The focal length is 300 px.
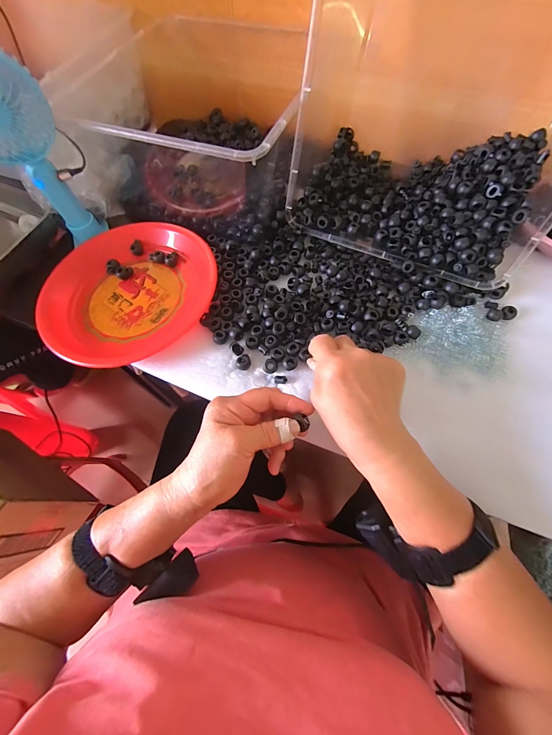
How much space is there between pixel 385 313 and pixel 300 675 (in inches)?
13.63

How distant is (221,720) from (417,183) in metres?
0.597

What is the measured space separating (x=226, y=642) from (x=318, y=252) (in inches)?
16.73

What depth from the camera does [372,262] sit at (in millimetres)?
405

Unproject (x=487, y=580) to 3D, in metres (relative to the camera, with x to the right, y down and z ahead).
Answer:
(0.160, 0.162, 0.227)

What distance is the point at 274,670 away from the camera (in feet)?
0.682

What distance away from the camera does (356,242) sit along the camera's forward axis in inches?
16.43

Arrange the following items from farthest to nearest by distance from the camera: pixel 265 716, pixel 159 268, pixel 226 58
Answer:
pixel 226 58
pixel 159 268
pixel 265 716

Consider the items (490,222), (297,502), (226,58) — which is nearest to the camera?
(490,222)

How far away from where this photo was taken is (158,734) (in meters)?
0.171

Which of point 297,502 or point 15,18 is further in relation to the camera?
point 297,502

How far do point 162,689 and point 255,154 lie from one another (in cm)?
43.5

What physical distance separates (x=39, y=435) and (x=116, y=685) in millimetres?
877

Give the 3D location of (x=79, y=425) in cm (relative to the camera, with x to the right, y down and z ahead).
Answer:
(-71.4, 21.2, 108.6)

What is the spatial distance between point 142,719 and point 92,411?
1106 mm

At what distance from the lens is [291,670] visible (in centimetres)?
20.9

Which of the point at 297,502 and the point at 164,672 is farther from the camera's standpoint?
the point at 297,502

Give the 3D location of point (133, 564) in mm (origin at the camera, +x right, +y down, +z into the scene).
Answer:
(-126, 175, 265)

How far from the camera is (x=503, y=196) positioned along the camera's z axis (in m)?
0.360

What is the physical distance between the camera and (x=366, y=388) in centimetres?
25.1

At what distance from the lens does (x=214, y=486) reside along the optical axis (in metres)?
0.250

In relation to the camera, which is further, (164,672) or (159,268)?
(159,268)

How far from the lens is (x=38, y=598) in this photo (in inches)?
9.93
